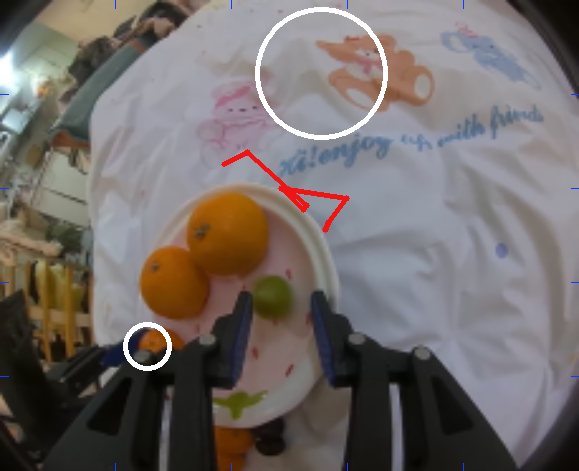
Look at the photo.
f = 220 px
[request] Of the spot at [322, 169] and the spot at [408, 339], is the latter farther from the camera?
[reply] no
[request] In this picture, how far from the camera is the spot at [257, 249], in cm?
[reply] About 15.3cm from the camera.
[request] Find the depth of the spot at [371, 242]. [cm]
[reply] Roughly 13.2cm from the viewpoint.
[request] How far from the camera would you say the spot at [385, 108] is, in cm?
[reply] 14.7cm.
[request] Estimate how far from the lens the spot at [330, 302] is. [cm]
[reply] Maybe 12.2cm.
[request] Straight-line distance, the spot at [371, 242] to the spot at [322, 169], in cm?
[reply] I'd say 6.6cm.
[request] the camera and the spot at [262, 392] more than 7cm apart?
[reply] yes
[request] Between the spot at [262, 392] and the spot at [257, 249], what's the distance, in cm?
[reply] My estimate is 10.4cm.
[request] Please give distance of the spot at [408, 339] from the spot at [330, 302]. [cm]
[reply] About 5.5cm.
